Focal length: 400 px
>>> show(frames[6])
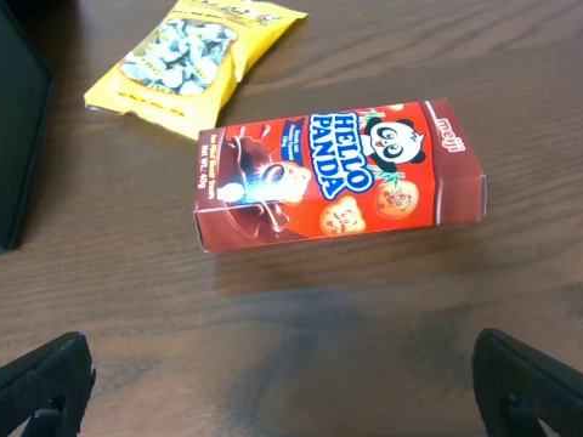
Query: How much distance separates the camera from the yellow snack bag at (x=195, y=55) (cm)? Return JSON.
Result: {"answer_cm": 29}
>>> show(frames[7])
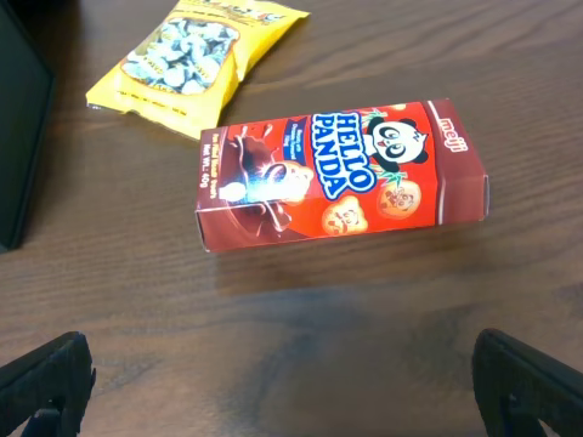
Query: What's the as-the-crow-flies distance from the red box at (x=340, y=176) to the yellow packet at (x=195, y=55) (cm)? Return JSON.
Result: {"answer_cm": 17}
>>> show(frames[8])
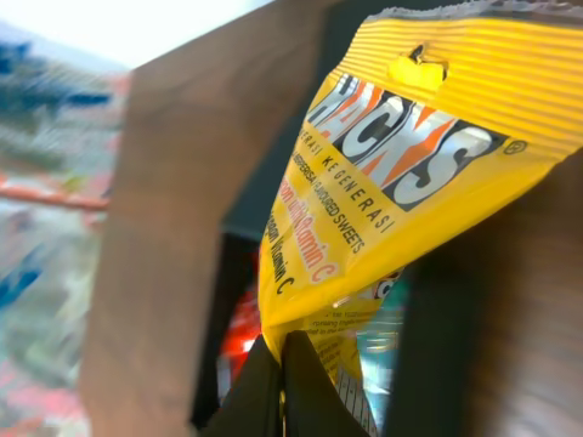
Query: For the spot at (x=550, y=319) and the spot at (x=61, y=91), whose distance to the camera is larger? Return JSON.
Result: {"answer": "spot at (x=61, y=91)"}
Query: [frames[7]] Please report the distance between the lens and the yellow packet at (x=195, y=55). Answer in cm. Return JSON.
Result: {"answer_cm": 29}
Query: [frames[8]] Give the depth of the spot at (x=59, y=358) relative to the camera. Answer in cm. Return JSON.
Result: {"answer_cm": 122}
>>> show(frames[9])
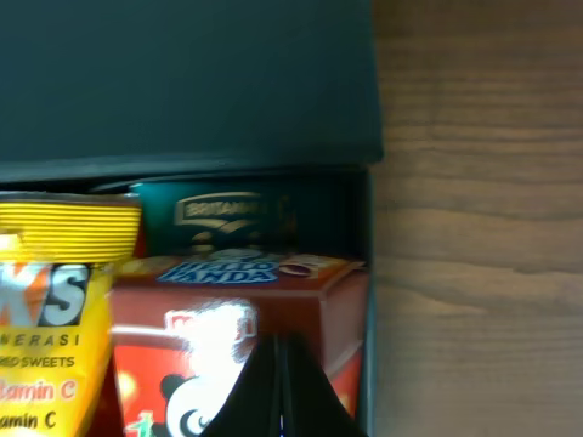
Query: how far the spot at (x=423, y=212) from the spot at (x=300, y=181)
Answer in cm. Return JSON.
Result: {"answer_cm": 8}
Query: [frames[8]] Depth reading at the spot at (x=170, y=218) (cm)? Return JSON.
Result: {"answer_cm": 64}
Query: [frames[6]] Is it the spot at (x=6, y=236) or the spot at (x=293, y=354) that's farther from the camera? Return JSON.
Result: {"answer": "spot at (x=6, y=236)"}
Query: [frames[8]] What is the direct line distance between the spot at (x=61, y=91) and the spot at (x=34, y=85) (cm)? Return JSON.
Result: {"answer_cm": 6}
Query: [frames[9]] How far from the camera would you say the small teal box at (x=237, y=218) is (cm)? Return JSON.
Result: {"answer_cm": 14}
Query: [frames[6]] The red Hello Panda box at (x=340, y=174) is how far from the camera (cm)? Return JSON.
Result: {"answer_cm": 19}
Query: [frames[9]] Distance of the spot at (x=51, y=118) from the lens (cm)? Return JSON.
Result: {"answer_cm": 11}
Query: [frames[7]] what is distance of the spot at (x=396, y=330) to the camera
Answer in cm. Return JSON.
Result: {"answer_cm": 19}
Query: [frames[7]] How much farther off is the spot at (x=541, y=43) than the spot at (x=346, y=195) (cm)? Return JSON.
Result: {"answer_cm": 11}
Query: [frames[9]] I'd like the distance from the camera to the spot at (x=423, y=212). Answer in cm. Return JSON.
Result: {"answer_cm": 19}
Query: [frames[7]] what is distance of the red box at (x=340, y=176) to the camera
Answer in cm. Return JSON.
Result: {"answer_cm": 19}
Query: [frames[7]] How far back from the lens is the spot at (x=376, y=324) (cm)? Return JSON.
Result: {"answer_cm": 19}
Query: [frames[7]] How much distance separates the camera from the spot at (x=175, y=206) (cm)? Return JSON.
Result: {"answer_cm": 24}
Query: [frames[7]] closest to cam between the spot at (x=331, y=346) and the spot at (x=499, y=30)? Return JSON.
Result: {"answer": "spot at (x=331, y=346)"}
